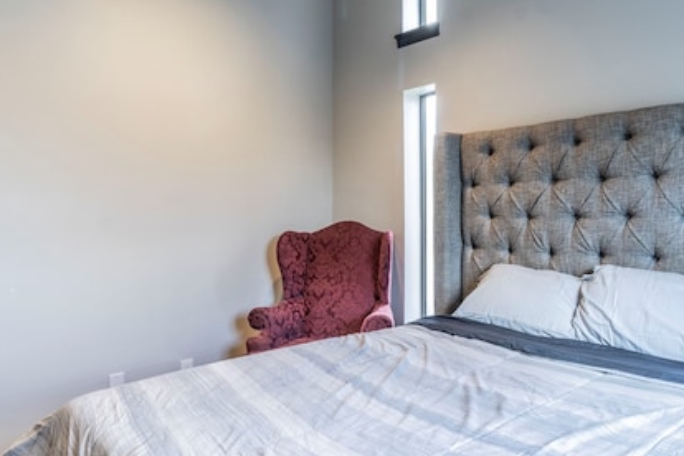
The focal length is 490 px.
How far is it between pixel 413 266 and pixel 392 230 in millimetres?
242

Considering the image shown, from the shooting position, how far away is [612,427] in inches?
43.0

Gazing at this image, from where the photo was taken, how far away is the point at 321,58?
3.19 metres

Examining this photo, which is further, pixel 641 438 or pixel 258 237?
pixel 258 237

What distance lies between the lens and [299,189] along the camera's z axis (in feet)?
10.2

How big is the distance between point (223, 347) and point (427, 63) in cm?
194

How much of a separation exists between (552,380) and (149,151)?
6.79 ft

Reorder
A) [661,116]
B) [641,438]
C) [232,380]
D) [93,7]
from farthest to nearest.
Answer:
[93,7]
[661,116]
[232,380]
[641,438]

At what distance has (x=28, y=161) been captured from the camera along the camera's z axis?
209 centimetres

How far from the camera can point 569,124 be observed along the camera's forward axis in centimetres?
208

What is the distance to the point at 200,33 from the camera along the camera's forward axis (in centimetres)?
264

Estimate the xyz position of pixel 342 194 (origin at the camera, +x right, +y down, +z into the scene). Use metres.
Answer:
(-0.01, -0.22, 3.20)

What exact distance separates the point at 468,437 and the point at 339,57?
2.64 metres

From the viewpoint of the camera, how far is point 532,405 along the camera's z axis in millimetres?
1214

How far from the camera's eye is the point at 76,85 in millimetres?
2212

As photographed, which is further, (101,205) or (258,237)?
(258,237)

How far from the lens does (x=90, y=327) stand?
7.50ft

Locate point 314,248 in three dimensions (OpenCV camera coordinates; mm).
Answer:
(-175, 125, 2972)

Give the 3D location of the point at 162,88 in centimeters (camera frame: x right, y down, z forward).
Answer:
(-94, -73, 250)

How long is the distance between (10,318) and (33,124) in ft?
2.83

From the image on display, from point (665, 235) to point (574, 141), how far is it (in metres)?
0.50

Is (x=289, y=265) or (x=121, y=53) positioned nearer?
(x=121, y=53)

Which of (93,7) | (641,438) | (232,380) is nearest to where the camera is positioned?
(641,438)
